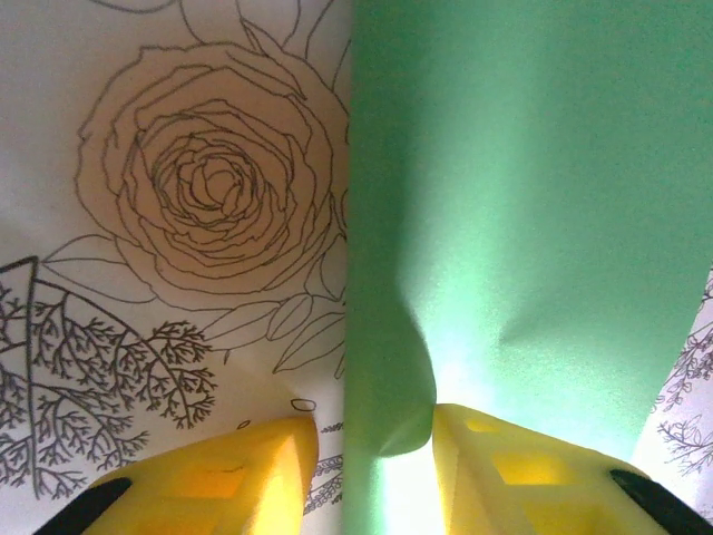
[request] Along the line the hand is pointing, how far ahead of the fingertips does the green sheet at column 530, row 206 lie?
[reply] 0.9 centimetres
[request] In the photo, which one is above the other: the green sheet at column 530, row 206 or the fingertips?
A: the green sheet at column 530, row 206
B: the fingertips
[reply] A
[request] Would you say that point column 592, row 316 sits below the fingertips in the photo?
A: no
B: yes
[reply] A
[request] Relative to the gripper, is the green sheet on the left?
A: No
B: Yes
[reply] A
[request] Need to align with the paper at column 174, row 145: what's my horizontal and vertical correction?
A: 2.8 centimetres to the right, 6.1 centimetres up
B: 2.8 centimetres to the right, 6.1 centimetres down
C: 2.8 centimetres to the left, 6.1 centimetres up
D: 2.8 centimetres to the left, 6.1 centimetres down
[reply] C
